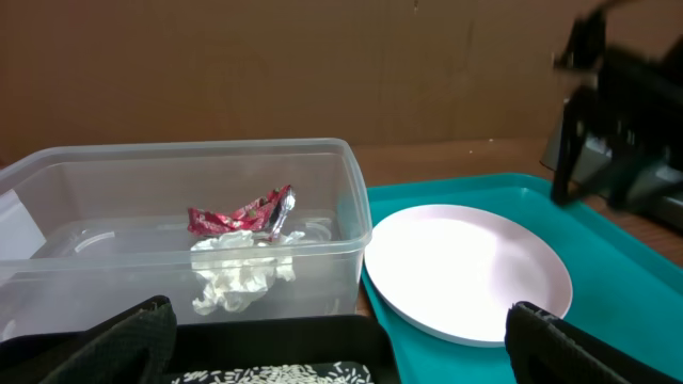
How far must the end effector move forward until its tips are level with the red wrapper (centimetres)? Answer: 21.8 centimetres.
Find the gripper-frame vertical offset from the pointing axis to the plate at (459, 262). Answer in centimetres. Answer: Down 14.2 centimetres.
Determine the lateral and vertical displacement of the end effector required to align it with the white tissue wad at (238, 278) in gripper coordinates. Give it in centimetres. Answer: Left 6.9 centimetres; down 8.2 centimetres.
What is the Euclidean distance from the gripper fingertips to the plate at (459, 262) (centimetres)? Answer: 27.9 centimetres.
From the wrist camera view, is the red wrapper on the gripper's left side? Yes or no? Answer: Yes.
